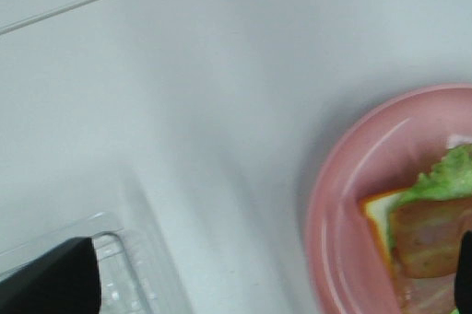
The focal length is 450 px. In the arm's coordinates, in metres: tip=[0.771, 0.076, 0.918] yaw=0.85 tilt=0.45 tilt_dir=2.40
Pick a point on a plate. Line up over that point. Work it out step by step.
Plate: at (395, 144)
Where the gripper would land: (268, 217)
Error right in the picture: about 0.084 m
Error up in the picture: about 0.050 m
Picture right, in the arm's axes = (cos(yaw), sin(yaw)) = (cos(0.85), sin(0.85)) = (0.660, 0.751)
Picture up, in the arm's axes = (-sin(yaw), cos(yaw)) = (-0.751, 0.660)
Move = error right * picture right + error up * picture up = 0.084 * (0.660, 0.751) + 0.050 * (-0.751, 0.660) = (0.018, 0.096) m
Target = tip + move = (0.771, 0.076) + (0.018, 0.096) = (0.789, 0.172) m
Length of the move = sqrt(0.018^2 + 0.096^2) = 0.098 m
Lined up already (within 0.02 m)? 0.098 >= 0.02, so no
